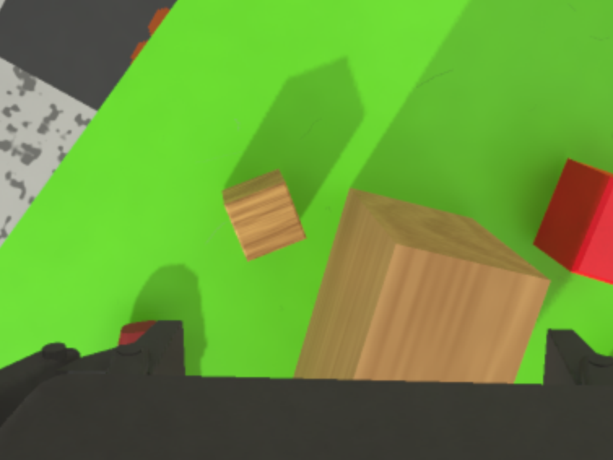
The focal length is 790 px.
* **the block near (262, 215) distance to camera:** 21.2 centimetres.
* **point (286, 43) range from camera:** 21.7 centimetres.
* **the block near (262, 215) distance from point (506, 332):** 7.0 centimetres.
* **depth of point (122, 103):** 21.5 centimetres.
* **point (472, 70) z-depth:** 22.6 centimetres.
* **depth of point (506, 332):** 18.8 centimetres.
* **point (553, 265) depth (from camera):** 24.7 centimetres.
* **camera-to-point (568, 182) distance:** 23.2 centimetres.
